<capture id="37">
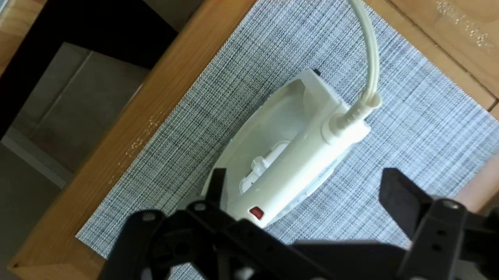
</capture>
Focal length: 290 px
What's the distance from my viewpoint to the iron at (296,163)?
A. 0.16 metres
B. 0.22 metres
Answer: B
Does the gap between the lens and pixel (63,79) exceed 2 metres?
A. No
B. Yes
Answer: A
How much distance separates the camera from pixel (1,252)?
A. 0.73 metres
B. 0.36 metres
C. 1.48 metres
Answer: A
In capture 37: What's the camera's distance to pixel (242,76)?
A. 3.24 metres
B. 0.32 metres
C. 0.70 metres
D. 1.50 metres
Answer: B
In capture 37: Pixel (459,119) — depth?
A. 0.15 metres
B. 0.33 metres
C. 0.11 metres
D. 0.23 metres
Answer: B
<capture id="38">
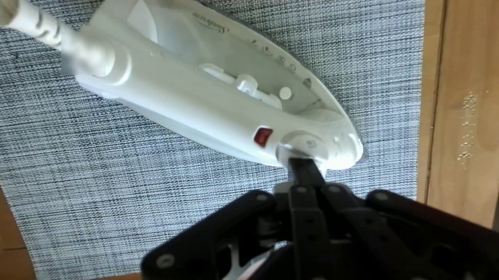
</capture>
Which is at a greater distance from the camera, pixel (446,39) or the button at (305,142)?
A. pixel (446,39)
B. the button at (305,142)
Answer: A
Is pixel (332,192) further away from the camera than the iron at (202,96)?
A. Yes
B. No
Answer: B
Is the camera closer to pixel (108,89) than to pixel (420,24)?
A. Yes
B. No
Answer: A
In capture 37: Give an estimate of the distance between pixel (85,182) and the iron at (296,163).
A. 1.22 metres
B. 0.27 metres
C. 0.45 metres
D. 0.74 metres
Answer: B
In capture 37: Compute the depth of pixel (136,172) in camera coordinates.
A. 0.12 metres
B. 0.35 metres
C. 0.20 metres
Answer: B
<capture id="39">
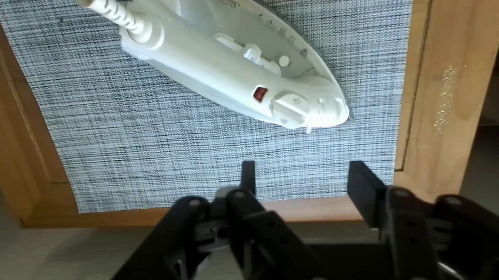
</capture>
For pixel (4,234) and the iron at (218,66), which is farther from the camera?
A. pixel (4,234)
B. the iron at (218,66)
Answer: A
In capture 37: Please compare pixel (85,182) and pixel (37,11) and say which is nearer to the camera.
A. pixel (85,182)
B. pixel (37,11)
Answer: B
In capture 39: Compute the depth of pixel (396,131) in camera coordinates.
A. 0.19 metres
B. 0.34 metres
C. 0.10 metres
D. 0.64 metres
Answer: B
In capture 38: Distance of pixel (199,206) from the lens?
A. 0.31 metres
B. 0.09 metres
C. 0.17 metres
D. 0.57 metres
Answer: A
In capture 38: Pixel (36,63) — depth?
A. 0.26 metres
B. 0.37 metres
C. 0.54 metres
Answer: A
